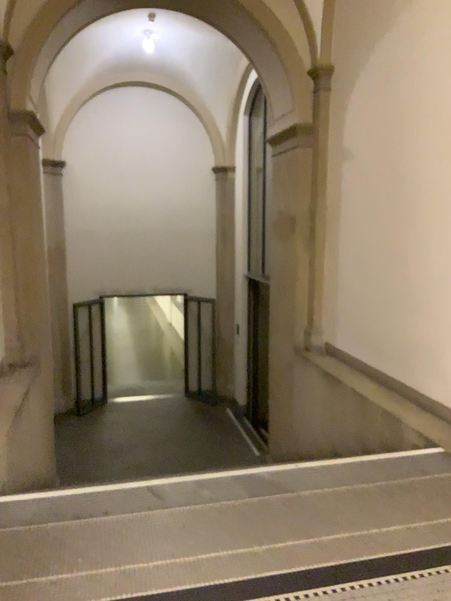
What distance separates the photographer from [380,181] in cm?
456

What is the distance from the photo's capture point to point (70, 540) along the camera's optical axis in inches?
93.5

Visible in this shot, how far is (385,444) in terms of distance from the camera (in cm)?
415

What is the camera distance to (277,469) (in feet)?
9.97

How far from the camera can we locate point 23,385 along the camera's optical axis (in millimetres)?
4355

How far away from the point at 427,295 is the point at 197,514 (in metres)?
2.45

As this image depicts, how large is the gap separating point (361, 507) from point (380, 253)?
255cm

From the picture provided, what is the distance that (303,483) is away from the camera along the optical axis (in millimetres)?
2904

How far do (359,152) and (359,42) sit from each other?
107 cm

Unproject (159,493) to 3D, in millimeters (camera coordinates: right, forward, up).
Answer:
(-363, 2752, -1059)

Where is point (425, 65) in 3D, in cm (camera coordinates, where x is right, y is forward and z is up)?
(152, 386, 178)

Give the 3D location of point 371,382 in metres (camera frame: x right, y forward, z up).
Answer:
(1.35, 4.71, -0.78)

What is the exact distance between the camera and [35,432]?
4145mm

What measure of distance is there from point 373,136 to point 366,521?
3.44 m

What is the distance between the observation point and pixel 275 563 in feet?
7.25

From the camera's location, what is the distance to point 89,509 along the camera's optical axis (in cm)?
262

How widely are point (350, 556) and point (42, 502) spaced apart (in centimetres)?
158
